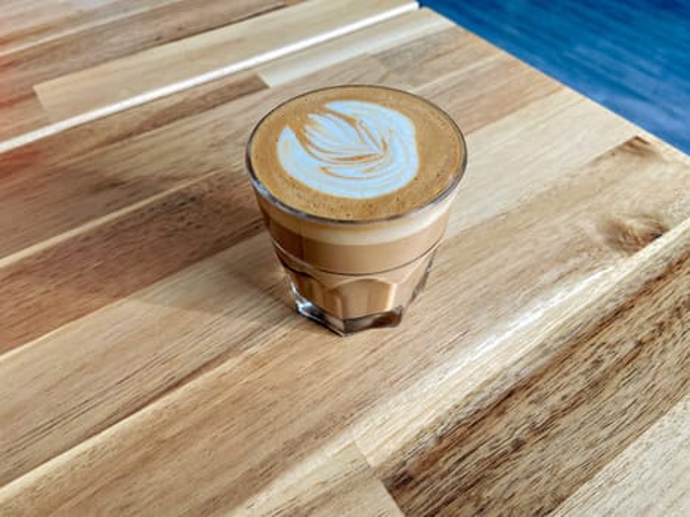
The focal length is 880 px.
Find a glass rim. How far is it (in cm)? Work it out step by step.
Position in the image: (355, 222)
Endpoints: (248, 172), (464, 163)
Size in the image = √((464 - 248)² + (172 - 163)²) = 216 px
Physical size ≈ 8.3 cm
Depth = focal length × physical size / size in the image = 880 × 8.3 / 216 = 33.8 cm
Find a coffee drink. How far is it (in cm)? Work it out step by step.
Position in the image: (356, 198)
Endpoints: (350, 331), (359, 86)
Size in the image = √((359 - 350)² + (331 - 86)²) = 245 px
Physical size ≈ 10.0 cm
Depth = focal length × physical size / size in the image = 880 × 10.0 / 245 = 35.9 cm
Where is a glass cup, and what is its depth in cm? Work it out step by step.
Position in the image: (356, 256)
Endpoints: (279, 259), (436, 247)
Size in the image = √((436 - 279)² + (259 - 247)²) = 157 px
Physical size ≈ 6.4 cm
Depth = focal length × physical size / size in the image = 880 × 6.4 / 157 = 35.9 cm
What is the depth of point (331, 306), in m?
0.377
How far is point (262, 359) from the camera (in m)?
0.371
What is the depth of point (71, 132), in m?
0.490
